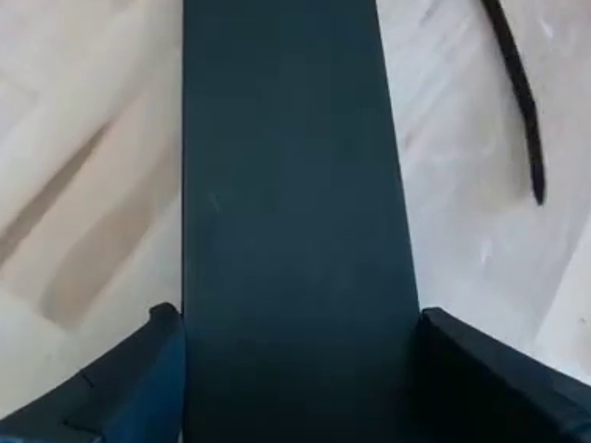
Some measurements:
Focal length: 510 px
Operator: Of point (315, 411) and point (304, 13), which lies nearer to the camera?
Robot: point (315, 411)
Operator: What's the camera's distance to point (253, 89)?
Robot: about 10.4 centimetres
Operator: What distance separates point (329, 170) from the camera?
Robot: about 10.1 centimetres
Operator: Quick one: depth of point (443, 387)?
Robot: about 9.0 centimetres
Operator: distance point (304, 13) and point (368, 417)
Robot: about 8.5 centimetres
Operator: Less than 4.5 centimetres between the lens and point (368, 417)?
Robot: no
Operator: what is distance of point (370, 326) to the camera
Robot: about 9.2 centimetres
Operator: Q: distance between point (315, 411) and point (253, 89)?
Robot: about 6.3 centimetres
